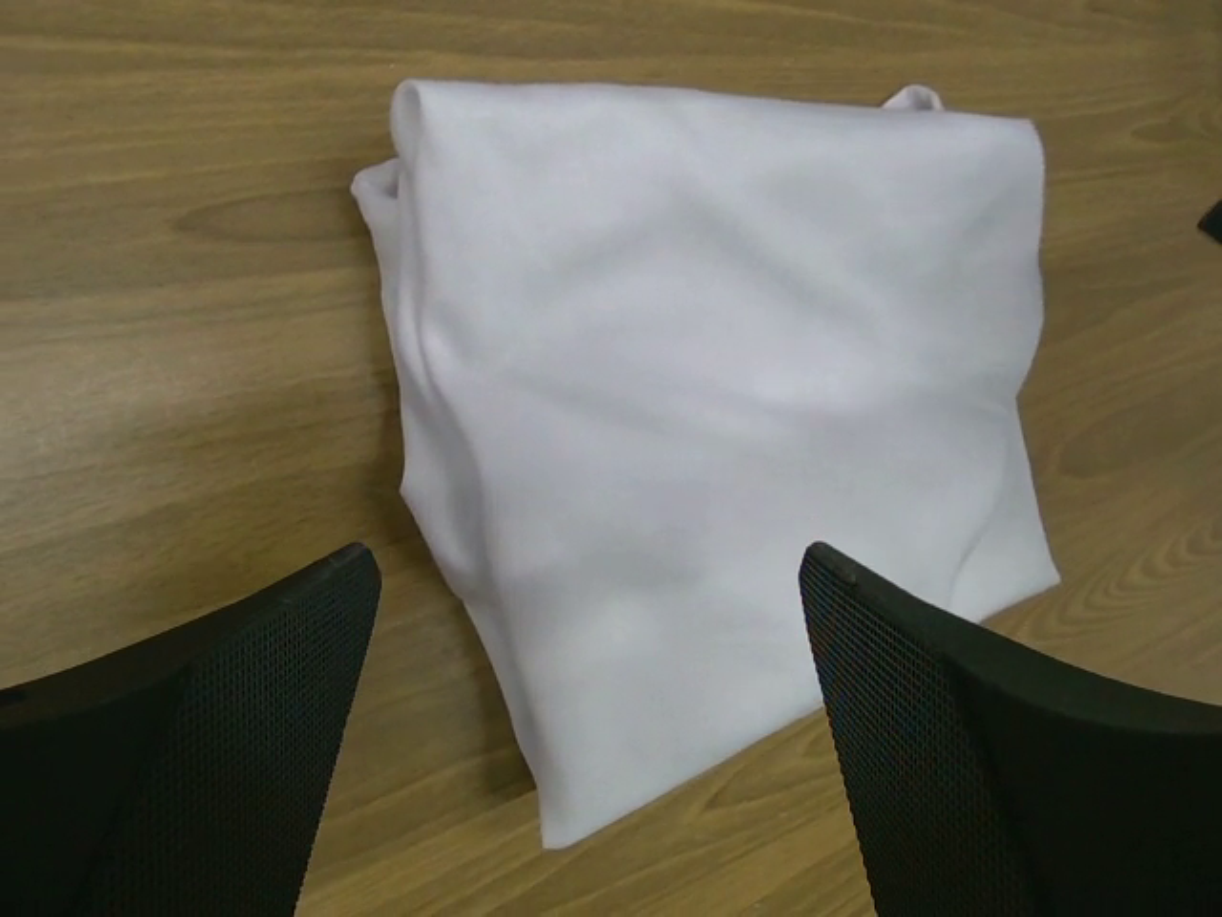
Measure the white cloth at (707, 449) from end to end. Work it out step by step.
Real size ≈ 19.3 cm
Edge pixels: (694, 91), (719, 762)
Apparent size = √((719 − 694)² + (762 − 91)²) = 671 px
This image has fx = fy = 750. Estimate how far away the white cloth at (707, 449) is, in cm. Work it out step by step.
Depth = focal length × real size ÷ apparent size = 750 × 19.3 ÷ 671 = 21.6 cm
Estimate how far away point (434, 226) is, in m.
0.176
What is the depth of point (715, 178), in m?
0.210
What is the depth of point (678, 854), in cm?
25.5
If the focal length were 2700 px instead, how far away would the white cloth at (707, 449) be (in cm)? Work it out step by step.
Depth = focal length × real size ÷ apparent size = 2700 × 19.3 ÷ 671 = 77.7 cm
